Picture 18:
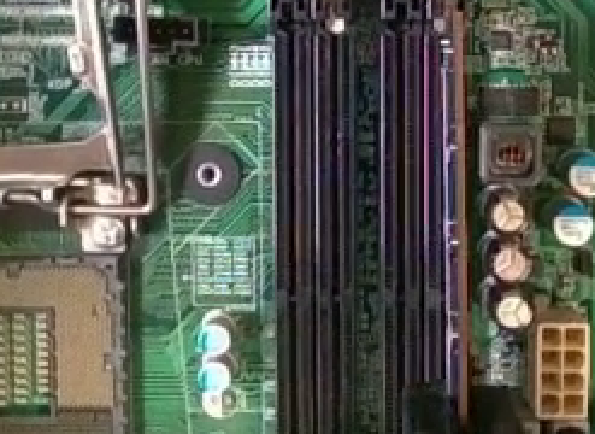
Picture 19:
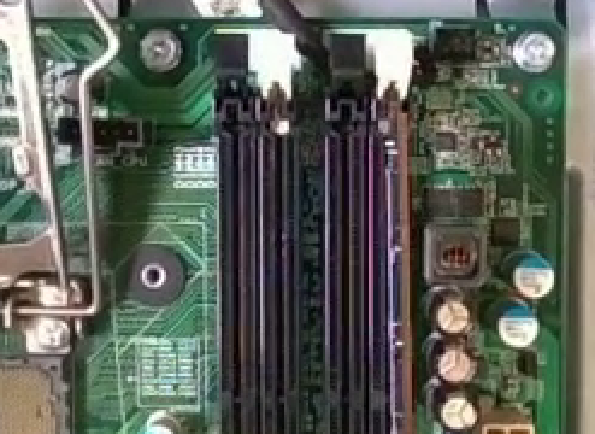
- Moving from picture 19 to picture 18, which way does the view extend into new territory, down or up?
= down
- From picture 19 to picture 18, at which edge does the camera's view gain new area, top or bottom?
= bottom
